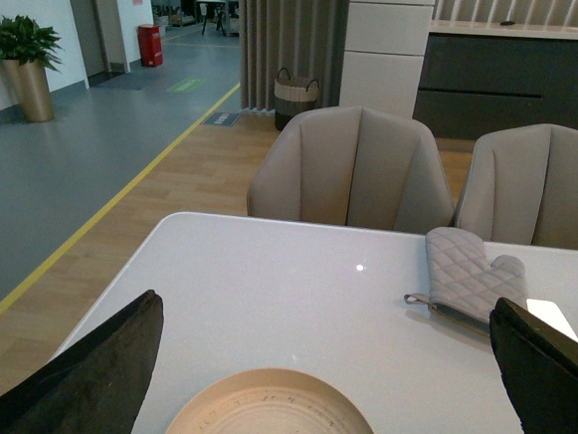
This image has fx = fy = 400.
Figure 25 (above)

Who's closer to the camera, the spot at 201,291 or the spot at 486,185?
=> the spot at 201,291
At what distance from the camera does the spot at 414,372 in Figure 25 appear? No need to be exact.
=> 0.50 meters
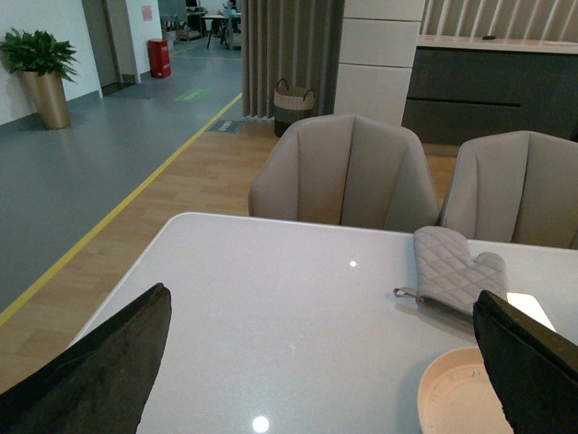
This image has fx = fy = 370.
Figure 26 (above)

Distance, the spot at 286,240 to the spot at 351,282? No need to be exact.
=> 0.19 meters
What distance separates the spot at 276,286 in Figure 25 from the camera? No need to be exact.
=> 0.64 meters
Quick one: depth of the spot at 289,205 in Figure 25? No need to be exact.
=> 0.90 meters
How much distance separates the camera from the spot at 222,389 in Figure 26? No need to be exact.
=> 0.45 meters
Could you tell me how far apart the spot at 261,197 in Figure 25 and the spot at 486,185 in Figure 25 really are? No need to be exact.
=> 0.47 meters
